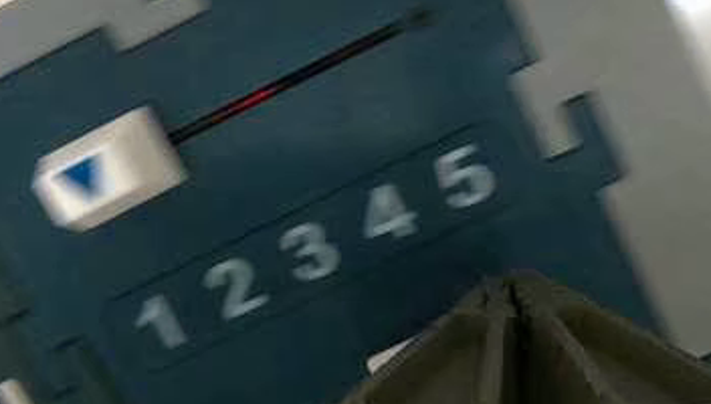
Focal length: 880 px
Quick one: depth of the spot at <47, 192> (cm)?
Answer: 15.8 cm
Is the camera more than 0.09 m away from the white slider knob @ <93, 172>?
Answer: Yes
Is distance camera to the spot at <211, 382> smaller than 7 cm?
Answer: No
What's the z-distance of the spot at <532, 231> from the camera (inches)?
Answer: 6.0 in
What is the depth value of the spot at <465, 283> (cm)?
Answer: 15.6 cm
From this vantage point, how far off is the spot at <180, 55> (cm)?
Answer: 15.1 cm
